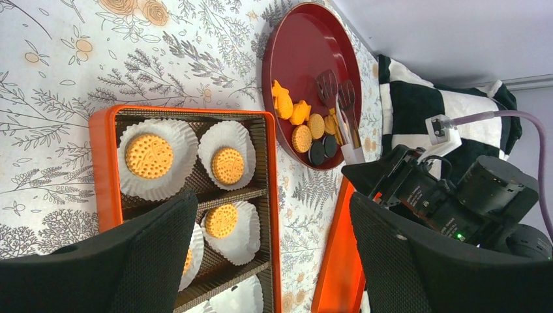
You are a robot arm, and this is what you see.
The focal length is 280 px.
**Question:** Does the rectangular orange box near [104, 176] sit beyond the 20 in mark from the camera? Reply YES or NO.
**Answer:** NO

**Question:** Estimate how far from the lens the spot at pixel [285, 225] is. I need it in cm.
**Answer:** approximately 48.9 cm

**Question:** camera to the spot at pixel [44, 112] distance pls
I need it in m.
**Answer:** approximately 0.241 m

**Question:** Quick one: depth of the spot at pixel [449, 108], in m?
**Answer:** approximately 0.706 m

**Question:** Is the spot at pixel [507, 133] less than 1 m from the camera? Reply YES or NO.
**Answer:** YES

